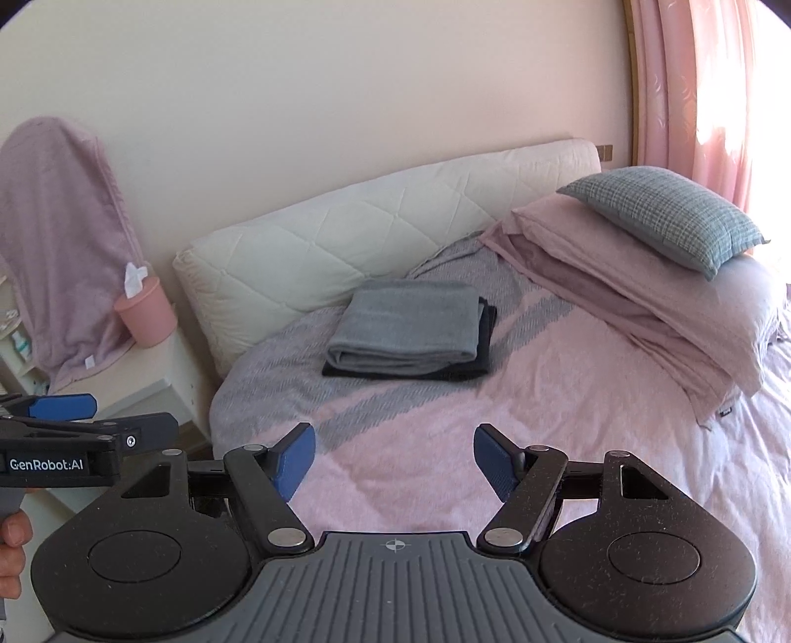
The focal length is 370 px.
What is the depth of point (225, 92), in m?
0.706
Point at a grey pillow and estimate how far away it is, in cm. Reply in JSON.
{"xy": [671, 213], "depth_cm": 55.6}
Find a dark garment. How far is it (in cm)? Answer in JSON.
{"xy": [462, 371], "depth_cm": 65.5}
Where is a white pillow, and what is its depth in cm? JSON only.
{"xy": [256, 275], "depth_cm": 81.1}
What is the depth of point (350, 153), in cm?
95.4
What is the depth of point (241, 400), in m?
0.686
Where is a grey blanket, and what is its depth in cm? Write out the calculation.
Pixel: (399, 327)
Edge pixels: (339, 324), (478, 330)
Span in the image = √((478 − 339)² + (330 − 324)²) = 139 px
Actual span ≈ 28.6 cm
Depth = focal length × actual span ÷ span in the image = 370 × 28.6 ÷ 139 = 76.1 cm
